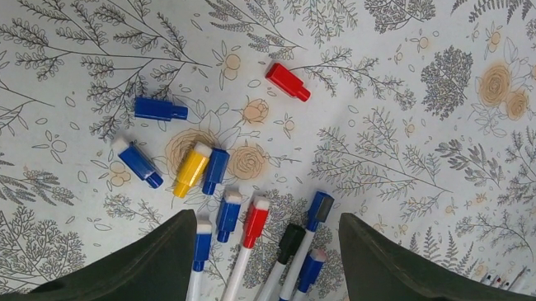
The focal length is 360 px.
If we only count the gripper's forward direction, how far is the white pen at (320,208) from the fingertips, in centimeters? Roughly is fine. Something like 9 centimeters.
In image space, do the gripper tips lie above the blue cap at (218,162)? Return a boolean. False.
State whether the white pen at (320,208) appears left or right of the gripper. For the white pen at (320,208), it's right.
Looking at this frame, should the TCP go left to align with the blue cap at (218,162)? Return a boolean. true
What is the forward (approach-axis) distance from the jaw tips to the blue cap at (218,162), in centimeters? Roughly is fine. Looks like 9 centimeters.
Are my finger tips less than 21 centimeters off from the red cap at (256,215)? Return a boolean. true
